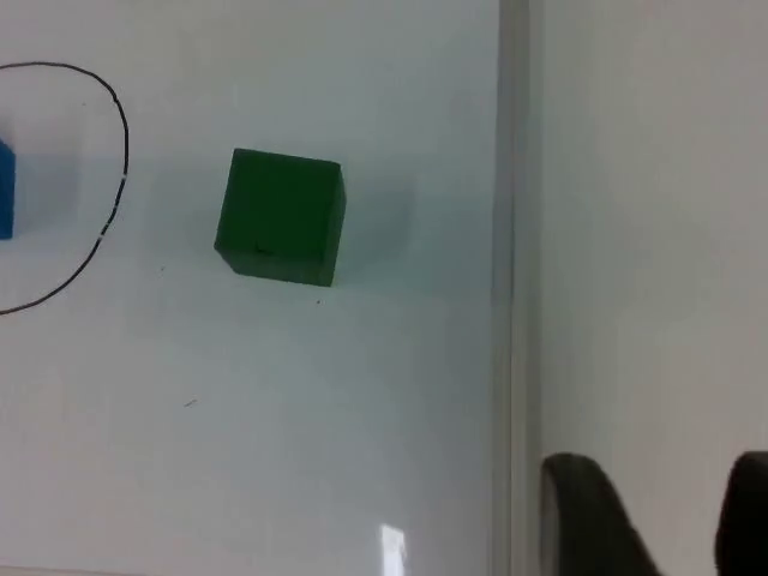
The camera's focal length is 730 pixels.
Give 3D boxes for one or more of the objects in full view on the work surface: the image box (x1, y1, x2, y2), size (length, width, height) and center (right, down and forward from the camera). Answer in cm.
- green cube: [215, 149, 346, 286], [5.0, 4.9, 5.1], [-4.5, -2.8, 34.9] cm

